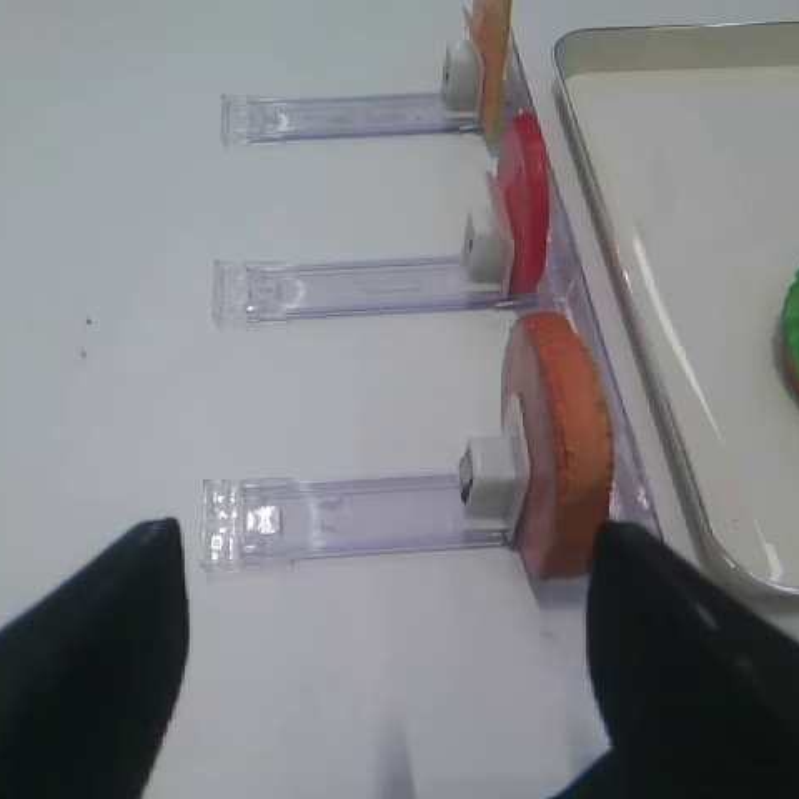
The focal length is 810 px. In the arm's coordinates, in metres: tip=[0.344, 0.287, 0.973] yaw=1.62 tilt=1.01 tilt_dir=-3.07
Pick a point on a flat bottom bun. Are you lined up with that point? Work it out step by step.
Flat bottom bun: pixel (563, 443)
Spot straight below the gripper: (401, 793)
Offset right in the image ~ 0.054 m
Offset up in the image ~ 0.080 m
Image right, in the arm's axes = (cos(yaw), sin(yaw)) = (cos(1.62), sin(1.62)) = (-0.049, 0.999)
Image up, in the arm's axes = (-sin(yaw), cos(yaw)) = (-0.999, -0.049)
Move = offset right * image right + offset up * image up = 0.054 * (-0.049, 0.999) + 0.080 * (-0.999, -0.049) = (-0.083, 0.050) m
New position = tip + move = (0.344, 0.287) + (-0.083, 0.050) = (0.261, 0.337) m
Distance to move = sqrt((-0.083)**2 + 0.050**2) = 0.097 m
Lined up (within 0.02 m)? 0.097 >= 0.02, so no
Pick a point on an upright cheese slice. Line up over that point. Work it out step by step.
Upright cheese slice: pixel (493, 52)
Spot straight below the gripper: (401, 793)
Offset right in the image ~ 0.060 m
Offset up in the image ~ 0.348 m
Image right, in the arm's axes = (cos(yaw), sin(yaw)) = (cos(1.62), sin(1.62)) = (-0.049, 0.999)
Image up, in the arm's axes = (-sin(yaw), cos(yaw)) = (-0.999, -0.049)
Move = offset right * image right + offset up * image up = 0.060 * (-0.049, 0.999) + 0.348 * (-0.999, -0.049) = (-0.351, 0.043) m
New position = tip + move = (0.344, 0.287) + (-0.351, 0.043) = (-0.007, 0.330) m
Distance to move = sqrt((-0.351)**2 + 0.043**2) = 0.354 m
Lined up to begin with (within 0.02 m)? 0.354 >= 0.02, so no
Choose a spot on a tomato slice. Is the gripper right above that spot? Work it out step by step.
Tomato slice: pixel (523, 225)
Spot straight below the gripper: (401, 793)
Offset right in the image ~ 0.062 m
Offset up in the image ~ 0.222 m
Image right, in the arm's axes = (cos(yaw), sin(yaw)) = (cos(1.62), sin(1.62)) = (-0.049, 0.999)
Image up, in the arm's axes = (-sin(yaw), cos(yaw)) = (-0.999, -0.049)
Move = offset right * image right + offset up * image up = 0.062 * (-0.049, 0.999) + 0.222 * (-0.999, -0.049) = (-0.225, 0.051) m
New position = tip + move = (0.344, 0.287) + (-0.225, 0.051) = (0.119, 0.338) m
Distance to move = sqrt((-0.225)**2 + 0.051**2) = 0.231 m
Lined up (within 0.02 m)? 0.231 >= 0.02, so no
